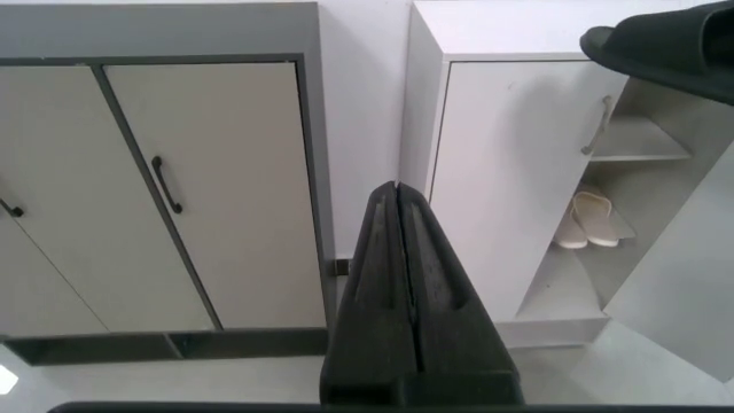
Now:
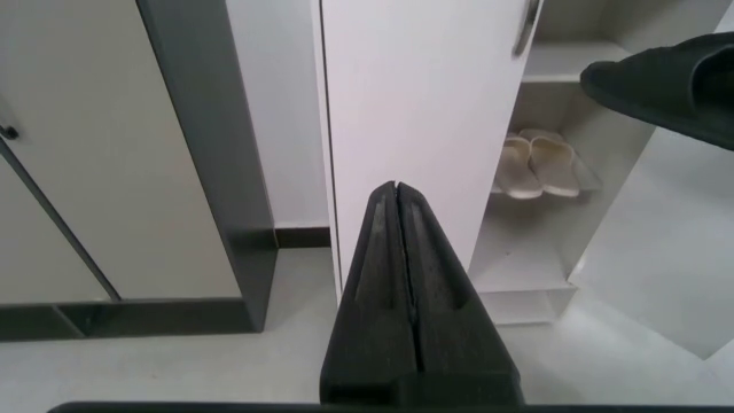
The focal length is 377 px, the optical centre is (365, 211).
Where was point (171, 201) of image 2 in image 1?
[288, 255]
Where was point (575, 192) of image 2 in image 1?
[614, 242]
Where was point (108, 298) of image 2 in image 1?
[213, 328]
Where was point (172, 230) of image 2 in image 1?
[282, 276]
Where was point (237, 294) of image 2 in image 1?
[323, 324]
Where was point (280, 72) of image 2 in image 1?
[361, 135]
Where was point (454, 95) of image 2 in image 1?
[532, 180]
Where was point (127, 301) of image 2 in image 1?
[228, 330]
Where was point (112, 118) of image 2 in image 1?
[259, 197]
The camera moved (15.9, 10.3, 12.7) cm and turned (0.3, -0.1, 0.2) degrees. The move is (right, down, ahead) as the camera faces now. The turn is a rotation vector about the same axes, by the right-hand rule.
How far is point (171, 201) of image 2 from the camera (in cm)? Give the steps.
Match in image 1: (288, 255)
Lens distortion: small
Corrected for the turn = (288, 255) rotated by (-0.3, 0.1, -0.2) degrees = (289, 257)
Disparity in x = 289 − 171 = 118 px
Pixels from centre = 289 − 365 = -76 px
Depth = (focal length × move right − pixels from centre × move ahead) / disparity = (377 × 15.9 − (-76) × 12.7) / 118 = (5994.3 − (-965.2)) / 118 = 6959.5 / 118 = 59.0 cm
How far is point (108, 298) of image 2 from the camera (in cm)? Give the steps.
Match in image 1: (213, 328)
Lens distortion: small
Corrected for the turn = (213, 328) rotated by (-0.3, 0.1, -0.2) degrees = (214, 331)
Disparity in x = 214 − 108 = 106 px
Pixels from centre = 214 − 365 = -151 px
Depth = (focal length × move right − pixels from centre × move ahead) / disparity = (377 × 15.9 − (-151) × 12.7) / 106 = (5994.3 − (-1917.7)) / 106 = 7912 / 106 = 74.6 cm
